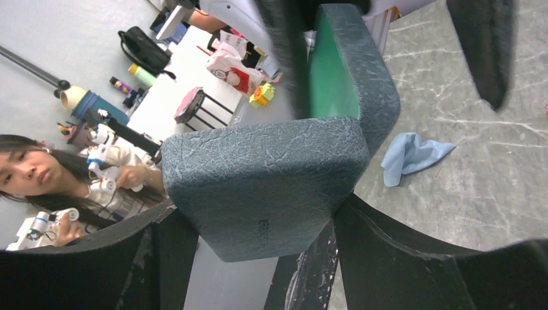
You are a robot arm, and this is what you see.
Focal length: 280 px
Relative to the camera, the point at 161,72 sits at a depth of 260.4 centimetres.
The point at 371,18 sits 69.7 centimetres from the camera.
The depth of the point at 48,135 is 219.1 centimetres.
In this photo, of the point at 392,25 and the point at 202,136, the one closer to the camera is the point at 202,136.
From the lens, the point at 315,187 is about 9.4 centimetres away.
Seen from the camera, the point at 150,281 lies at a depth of 8.1 centimetres.
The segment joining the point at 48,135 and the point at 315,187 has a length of 279.2 centimetres.
